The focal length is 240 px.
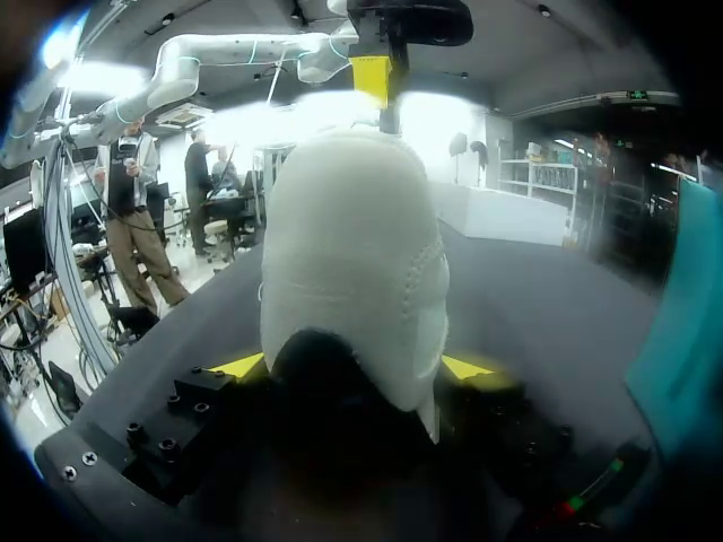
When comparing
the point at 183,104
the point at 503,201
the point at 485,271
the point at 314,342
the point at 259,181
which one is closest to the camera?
the point at 314,342

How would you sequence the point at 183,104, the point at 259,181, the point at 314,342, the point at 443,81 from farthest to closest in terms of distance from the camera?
the point at 443,81, the point at 183,104, the point at 259,181, the point at 314,342

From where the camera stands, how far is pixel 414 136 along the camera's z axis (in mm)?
4078

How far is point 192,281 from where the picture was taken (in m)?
2.023

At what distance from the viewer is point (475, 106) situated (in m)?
3.724

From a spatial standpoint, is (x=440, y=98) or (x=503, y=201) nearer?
(x=503, y=201)

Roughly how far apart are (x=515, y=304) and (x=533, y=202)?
1.152ft

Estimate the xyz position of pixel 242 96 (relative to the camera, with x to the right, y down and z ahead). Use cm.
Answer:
(-231.1, -365.8, 350.0)

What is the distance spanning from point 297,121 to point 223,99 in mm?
1847

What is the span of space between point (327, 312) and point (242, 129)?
5.283 metres

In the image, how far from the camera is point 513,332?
15.9 centimetres

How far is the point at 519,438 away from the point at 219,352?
0.578 feet

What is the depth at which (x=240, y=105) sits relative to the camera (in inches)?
141.05

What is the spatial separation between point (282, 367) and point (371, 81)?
16.4cm

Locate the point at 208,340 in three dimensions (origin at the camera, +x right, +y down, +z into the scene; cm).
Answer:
(-11.4, 5.2, 15.6)

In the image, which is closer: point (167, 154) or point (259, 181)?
point (259, 181)

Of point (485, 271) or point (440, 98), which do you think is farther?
point (440, 98)

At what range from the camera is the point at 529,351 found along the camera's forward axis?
13.6 centimetres

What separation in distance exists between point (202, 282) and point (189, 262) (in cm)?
88.6

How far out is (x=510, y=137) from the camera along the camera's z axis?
12.918 ft

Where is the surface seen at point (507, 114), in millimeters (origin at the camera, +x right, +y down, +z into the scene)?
(3453, -3587, 3628)

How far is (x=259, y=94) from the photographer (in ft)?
11.594

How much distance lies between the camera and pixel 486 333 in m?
0.163
